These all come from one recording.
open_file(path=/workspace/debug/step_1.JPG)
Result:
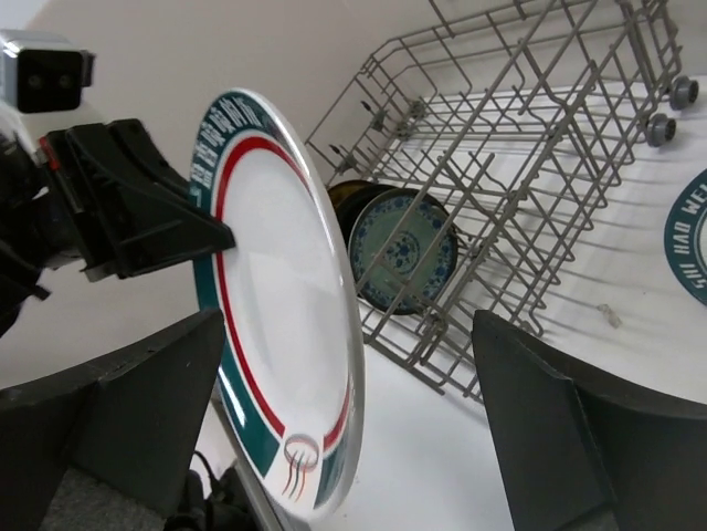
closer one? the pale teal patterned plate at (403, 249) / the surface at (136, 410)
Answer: surface at (136, 410)
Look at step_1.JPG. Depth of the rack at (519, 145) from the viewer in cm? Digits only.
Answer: 62.0
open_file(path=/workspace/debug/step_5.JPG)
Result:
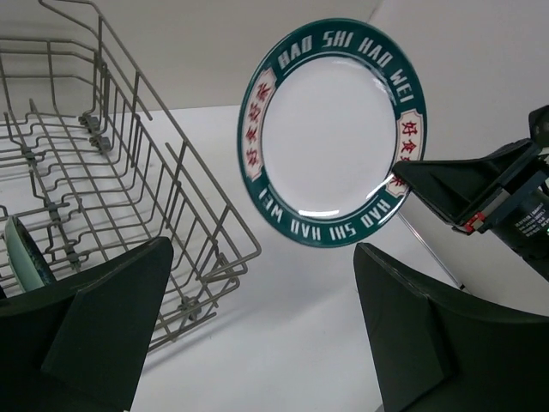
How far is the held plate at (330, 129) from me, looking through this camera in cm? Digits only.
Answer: 32.7
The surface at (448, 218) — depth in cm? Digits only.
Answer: 32.4
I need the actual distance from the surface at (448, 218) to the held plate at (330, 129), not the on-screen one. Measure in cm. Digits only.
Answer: 14.3
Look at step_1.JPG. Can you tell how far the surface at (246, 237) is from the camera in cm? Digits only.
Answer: 24.8
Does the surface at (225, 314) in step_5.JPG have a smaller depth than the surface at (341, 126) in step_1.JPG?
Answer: Yes.
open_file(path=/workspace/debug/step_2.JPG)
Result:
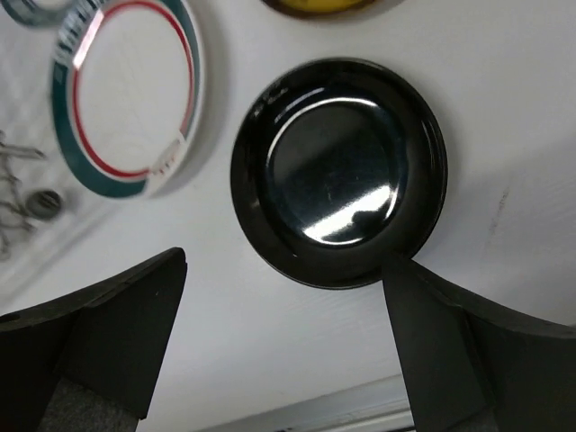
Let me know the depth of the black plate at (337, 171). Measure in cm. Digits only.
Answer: 24.1
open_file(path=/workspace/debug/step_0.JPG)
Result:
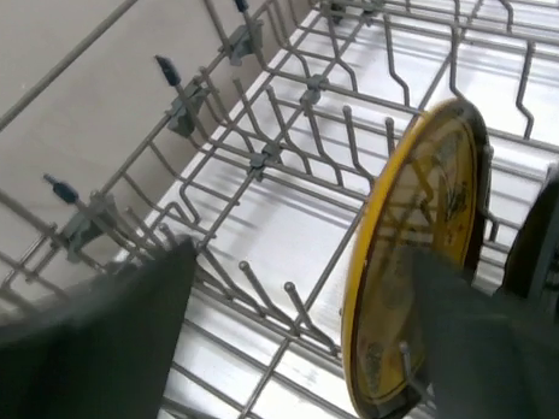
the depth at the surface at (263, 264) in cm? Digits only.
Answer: 35.3
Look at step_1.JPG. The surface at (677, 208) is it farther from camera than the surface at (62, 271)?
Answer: No.
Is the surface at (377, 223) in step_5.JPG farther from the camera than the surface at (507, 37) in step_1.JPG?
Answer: No.
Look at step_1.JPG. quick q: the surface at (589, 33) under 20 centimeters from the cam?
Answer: No.
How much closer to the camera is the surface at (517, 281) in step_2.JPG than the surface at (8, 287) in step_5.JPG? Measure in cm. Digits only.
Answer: 19.7
